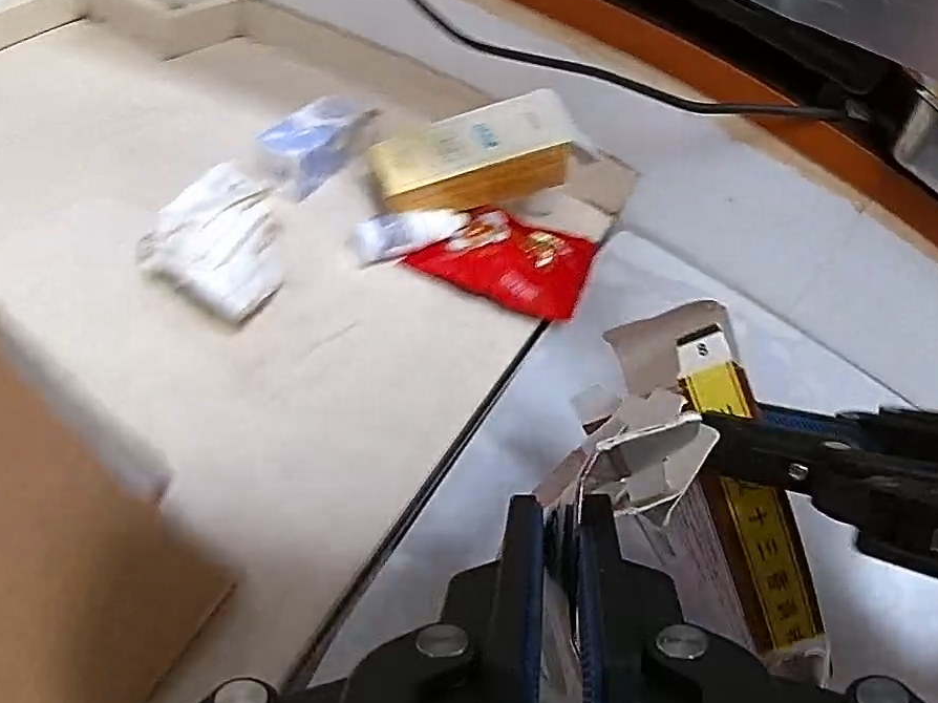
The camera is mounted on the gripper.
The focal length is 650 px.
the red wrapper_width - 82 mm.
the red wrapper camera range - 365 mm.
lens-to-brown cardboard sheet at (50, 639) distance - 154 mm.
